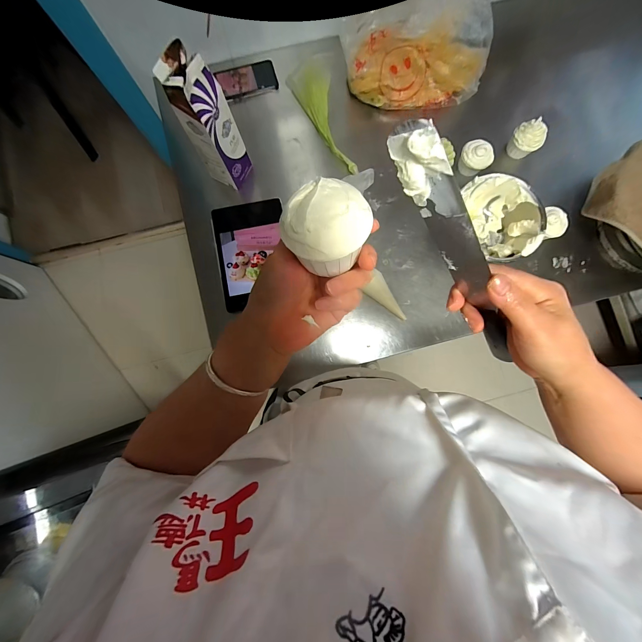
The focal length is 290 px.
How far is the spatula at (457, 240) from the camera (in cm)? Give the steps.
Endpoints: (396, 128), (512, 360)
Physical size ≈ 20.8 cm
Size in the image = √((512 − 396)² + (360 − 128)²) = 259 px
Distance from the camera = focal length × physical size ÷ size in the image = 290 × 20.8 ÷ 259 = 23.3 cm
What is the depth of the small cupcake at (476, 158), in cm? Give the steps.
Endpoints: (474, 139), (474, 176)
Physical size ≈ 8.0 cm
Size in the image = 176 − 139 = 37 px
Distance from the camera = focal length × physical size ÷ size in the image = 290 × 8.0 ÷ 37 = 62.7 cm
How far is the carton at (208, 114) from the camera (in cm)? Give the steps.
Endpoints: (167, 46), (243, 181)
Physical size ≈ 28.5 cm
Size in the image = √((243 − 167)² + (181 − 46)²) = 155 px
Distance from the camera = focal length × physical size ÷ size in the image = 290 × 28.5 ÷ 155 = 53.3 cm
